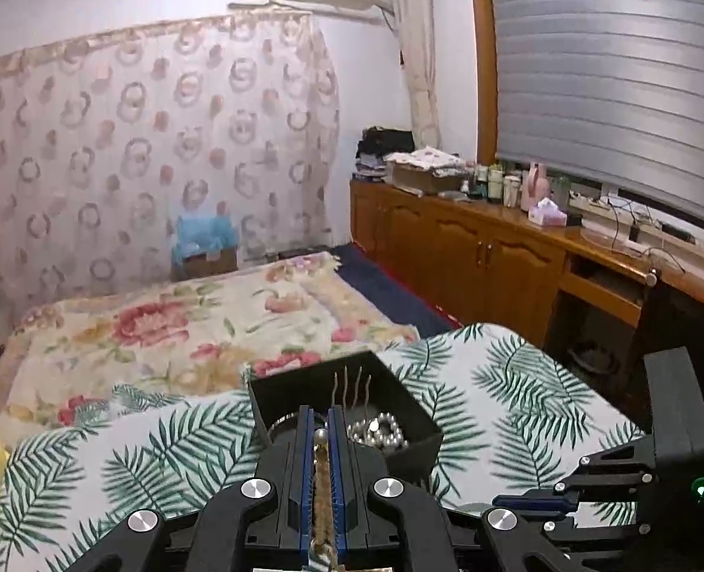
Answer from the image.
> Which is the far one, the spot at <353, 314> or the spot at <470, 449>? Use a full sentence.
Looking at the spot at <353, 314> and the spot at <470, 449>, the one further back is the spot at <353, 314>.
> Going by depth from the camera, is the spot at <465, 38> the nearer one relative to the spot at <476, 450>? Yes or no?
No
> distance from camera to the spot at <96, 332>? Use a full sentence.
The spot at <96, 332> lies at roughly 97.1cm from the camera.
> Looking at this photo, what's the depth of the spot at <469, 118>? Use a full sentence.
The estimated depth of the spot at <469, 118> from the camera is 190.2cm.
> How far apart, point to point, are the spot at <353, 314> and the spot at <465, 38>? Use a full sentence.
The spot at <353, 314> and the spot at <465, 38> sit about 180.3cm from each other.
